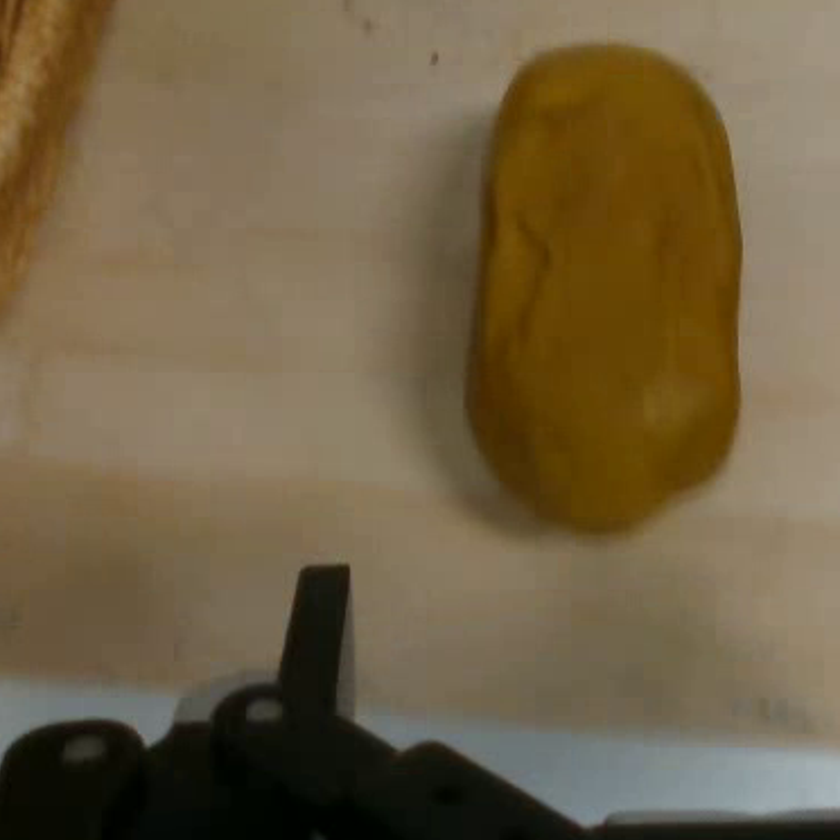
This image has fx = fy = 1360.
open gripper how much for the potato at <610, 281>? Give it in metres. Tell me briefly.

The breadth of the potato at <610, 281> is about 0.046 metres.

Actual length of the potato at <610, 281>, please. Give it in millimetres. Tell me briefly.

The longest visible dimension of the potato at <610, 281> is 89 millimetres.

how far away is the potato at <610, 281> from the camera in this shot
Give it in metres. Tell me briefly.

The distance between the lens and the potato at <610, 281> is 0.236 metres.

